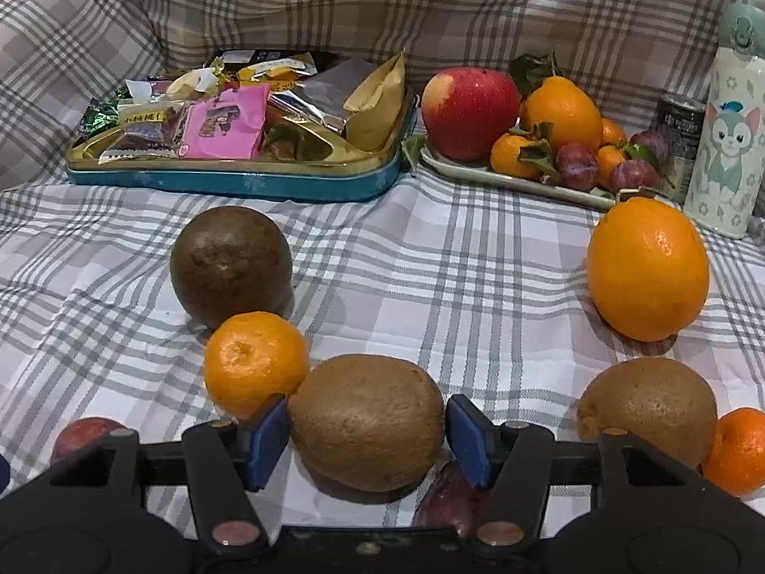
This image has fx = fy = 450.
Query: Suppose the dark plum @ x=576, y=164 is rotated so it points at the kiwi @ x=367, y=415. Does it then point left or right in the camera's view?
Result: left
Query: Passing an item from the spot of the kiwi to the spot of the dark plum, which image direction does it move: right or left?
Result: right
